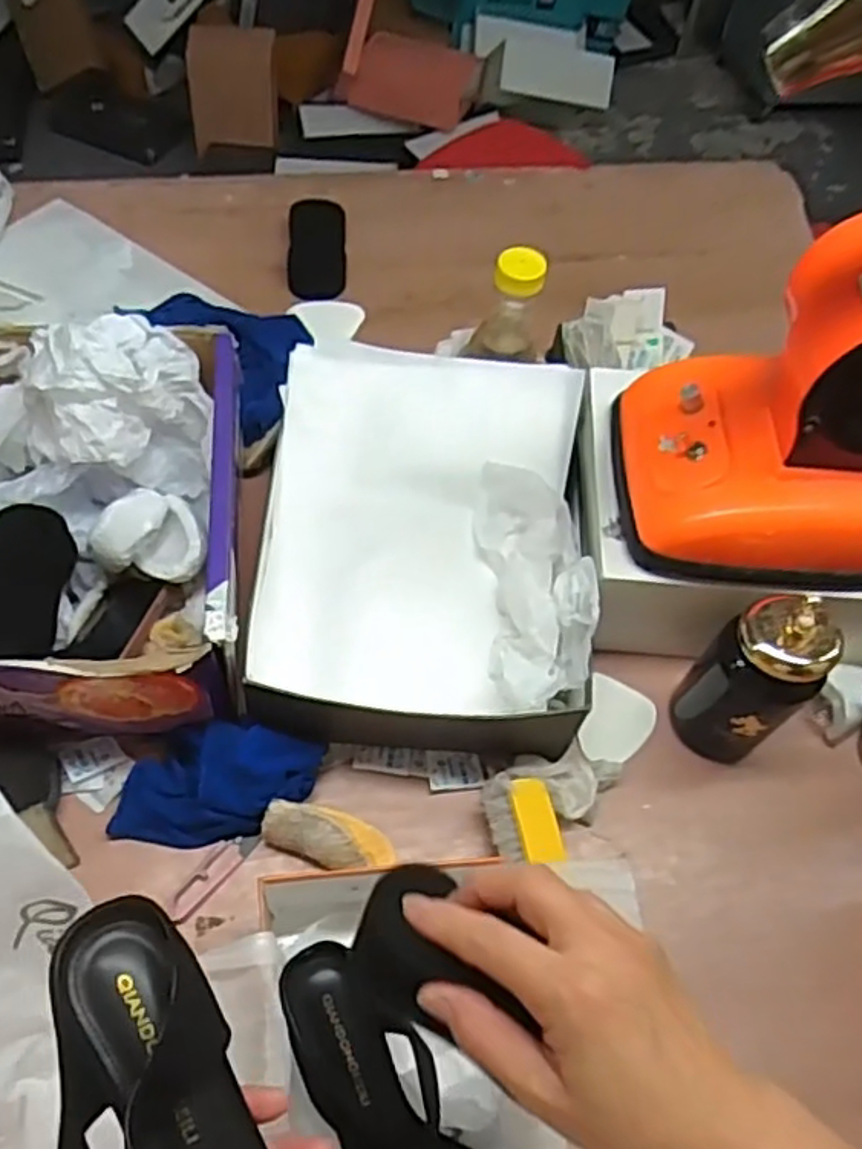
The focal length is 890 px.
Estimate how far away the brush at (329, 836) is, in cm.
67.0
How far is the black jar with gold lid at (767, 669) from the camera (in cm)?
66.7
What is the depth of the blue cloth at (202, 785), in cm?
68.0
